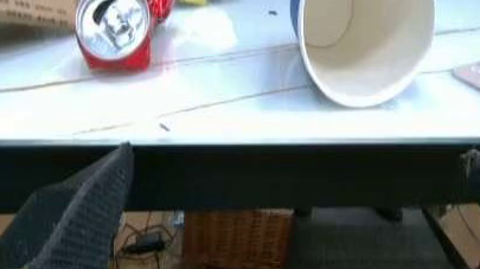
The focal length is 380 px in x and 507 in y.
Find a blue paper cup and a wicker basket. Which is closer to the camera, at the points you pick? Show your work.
Blue paper cup: at (368, 59), depth ≈ 30.5 cm
Wicker basket: at (243, 241), depth ≈ 108.4 cm
Compare the depths: 30.5 < 108.4
Answer: blue paper cup
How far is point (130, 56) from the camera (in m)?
0.29
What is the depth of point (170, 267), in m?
1.31
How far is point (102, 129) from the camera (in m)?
0.23
